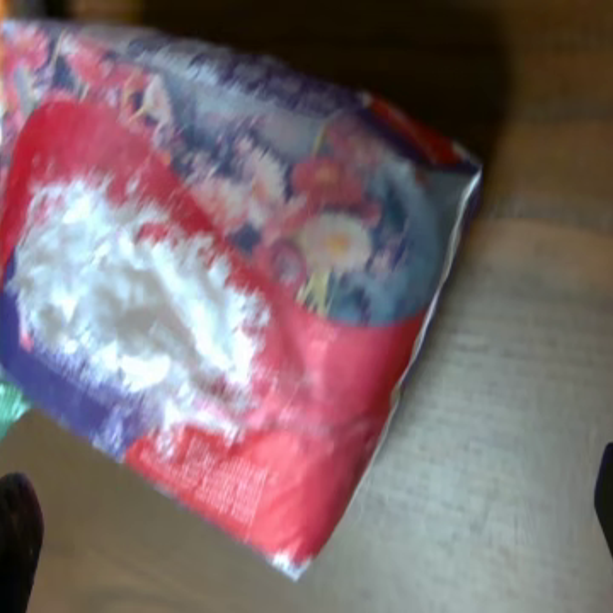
What two moves in the plane normal to the approach direction would put the TCP in line with the packet near (235,206)? Measure in inches. 0.6in left, 1.6in up.
How far past the fingertips, in the pointing direction, is the packet near (235,206)? Measure in inches. Around 1.9in.
